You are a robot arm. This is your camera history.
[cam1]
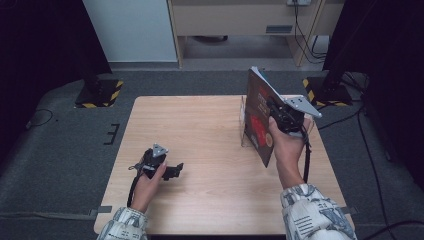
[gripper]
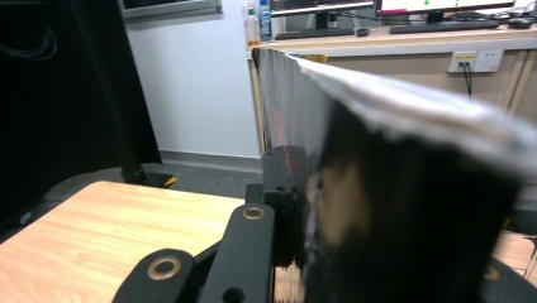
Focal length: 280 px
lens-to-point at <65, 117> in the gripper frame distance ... 1.47 metres
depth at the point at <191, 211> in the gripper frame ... 0.50 metres
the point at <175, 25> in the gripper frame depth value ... 1.48 metres
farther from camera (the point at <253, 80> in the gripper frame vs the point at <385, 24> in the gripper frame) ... the point at <385, 24> in the gripper frame
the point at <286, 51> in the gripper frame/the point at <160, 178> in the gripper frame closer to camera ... the point at <286, 51> in the gripper frame
